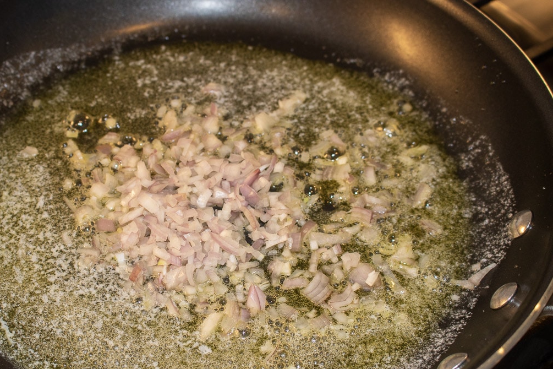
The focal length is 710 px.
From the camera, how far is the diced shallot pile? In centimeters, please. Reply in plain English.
It's 32.2 cm away.
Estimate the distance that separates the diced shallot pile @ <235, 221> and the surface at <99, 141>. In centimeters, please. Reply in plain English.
approx 8.5 cm
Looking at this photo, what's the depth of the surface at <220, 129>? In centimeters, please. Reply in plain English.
Maybe 36.1 cm.
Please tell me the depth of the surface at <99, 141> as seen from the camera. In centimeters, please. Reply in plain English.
Maybe 35.6 cm.
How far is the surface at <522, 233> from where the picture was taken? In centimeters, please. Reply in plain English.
30.8 cm from the camera.
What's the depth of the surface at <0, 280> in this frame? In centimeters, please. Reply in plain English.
About 31.2 cm from the camera.
